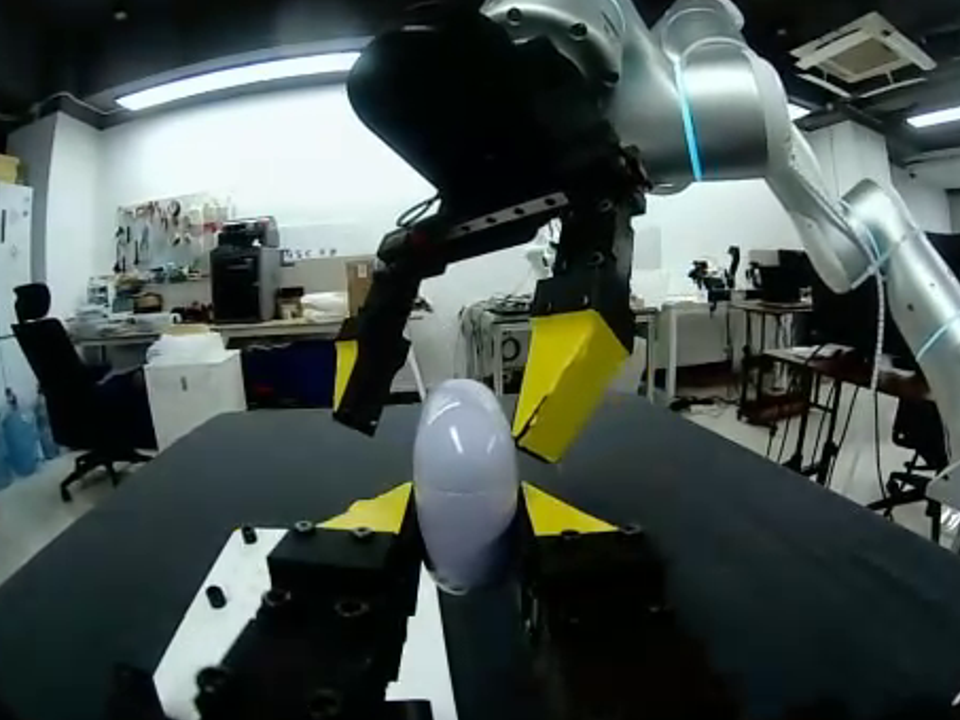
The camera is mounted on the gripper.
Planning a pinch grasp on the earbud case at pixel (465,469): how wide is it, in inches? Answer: 1.0 inches
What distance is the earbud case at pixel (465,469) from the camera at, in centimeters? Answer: 9.6 centimeters
